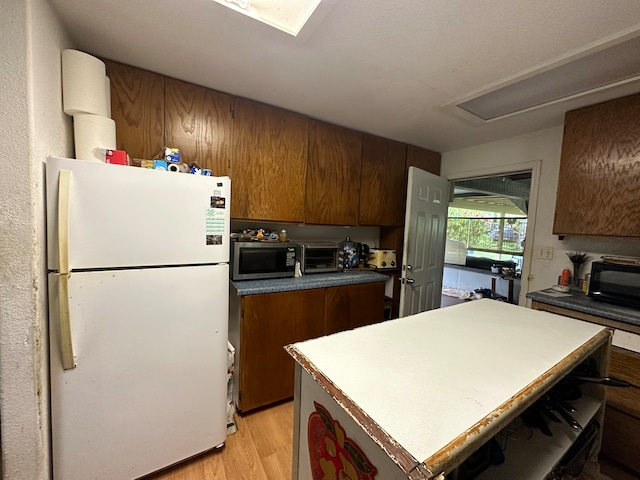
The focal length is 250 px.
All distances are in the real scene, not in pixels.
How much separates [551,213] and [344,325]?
1946 mm

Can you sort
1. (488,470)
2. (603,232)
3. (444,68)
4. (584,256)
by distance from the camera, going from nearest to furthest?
(488,470) < (444,68) < (603,232) < (584,256)

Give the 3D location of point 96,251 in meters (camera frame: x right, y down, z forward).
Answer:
(-0.95, 0.05, 1.06)

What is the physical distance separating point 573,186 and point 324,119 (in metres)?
1.87

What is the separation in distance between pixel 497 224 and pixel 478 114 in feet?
13.3

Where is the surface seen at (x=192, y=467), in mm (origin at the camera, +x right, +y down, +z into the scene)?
(-689, 1230, 1351)

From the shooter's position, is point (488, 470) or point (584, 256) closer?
point (488, 470)

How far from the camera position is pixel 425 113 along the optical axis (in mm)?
1896

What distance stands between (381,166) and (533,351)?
6.46ft

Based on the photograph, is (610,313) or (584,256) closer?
(610,313)

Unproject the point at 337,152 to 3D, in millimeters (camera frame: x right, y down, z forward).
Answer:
(152, -759, 2168)

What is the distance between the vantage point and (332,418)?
61 centimetres

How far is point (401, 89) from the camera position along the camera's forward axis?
62.4 inches

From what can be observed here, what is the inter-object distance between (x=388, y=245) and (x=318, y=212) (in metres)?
1.05

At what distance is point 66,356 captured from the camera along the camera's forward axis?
1012 mm

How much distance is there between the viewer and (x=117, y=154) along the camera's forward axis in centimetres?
120

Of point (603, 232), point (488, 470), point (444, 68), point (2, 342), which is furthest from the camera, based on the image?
point (603, 232)

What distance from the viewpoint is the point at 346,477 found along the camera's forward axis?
576 millimetres

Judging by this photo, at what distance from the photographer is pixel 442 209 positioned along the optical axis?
2.61m

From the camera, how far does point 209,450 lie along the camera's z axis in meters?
1.43

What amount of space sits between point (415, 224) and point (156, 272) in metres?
1.99

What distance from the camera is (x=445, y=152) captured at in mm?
2832

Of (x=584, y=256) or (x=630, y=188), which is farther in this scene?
(x=584, y=256)
